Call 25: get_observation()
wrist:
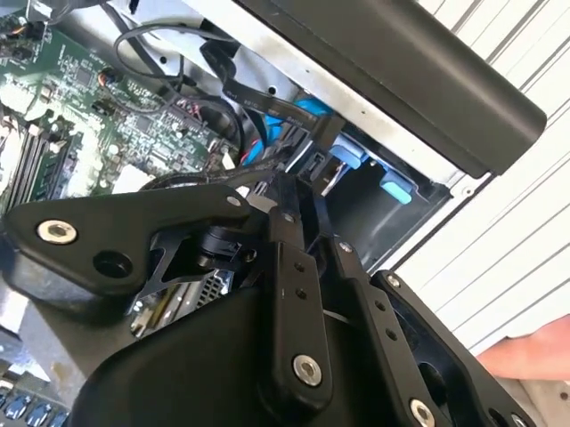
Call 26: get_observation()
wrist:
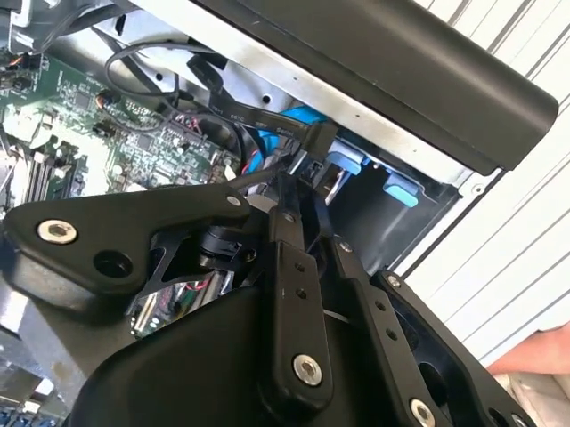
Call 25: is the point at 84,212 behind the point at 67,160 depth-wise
No.
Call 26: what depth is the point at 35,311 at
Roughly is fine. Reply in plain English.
Relative to the camera, the point at 35,311 sits at a depth of 0.06 m.
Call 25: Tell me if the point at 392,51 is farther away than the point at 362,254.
No.
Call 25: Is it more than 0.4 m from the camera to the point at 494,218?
No.
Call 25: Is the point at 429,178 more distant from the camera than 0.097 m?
Yes.
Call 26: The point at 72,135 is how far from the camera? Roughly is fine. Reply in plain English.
The distance between the lens and the point at 72,135 is 0.31 m.
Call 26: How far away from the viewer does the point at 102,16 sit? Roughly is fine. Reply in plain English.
Looking through the camera, the point at 102,16 is about 0.18 m away.
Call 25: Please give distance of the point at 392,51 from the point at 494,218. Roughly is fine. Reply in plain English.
The segment joining the point at 392,51 and the point at 494,218 has a length of 0.27 m.
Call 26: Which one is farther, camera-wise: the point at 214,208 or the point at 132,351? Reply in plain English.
Of the point at 214,208 and the point at 132,351, the more distant from the viewpoint is the point at 214,208.
